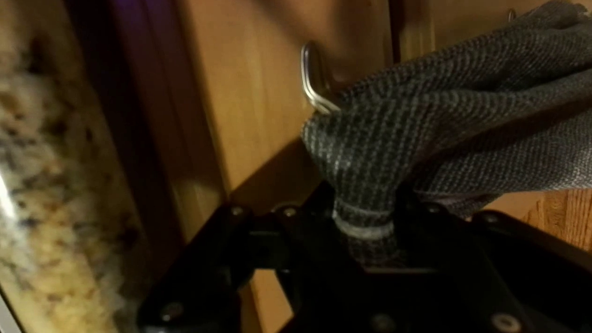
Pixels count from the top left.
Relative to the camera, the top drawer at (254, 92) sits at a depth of 131 millimetres.
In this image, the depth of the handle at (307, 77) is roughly 145 millimetres.
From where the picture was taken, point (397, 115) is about 125 millimetres away.
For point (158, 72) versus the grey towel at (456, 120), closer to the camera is point (158, 72).
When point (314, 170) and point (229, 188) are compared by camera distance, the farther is point (314, 170).
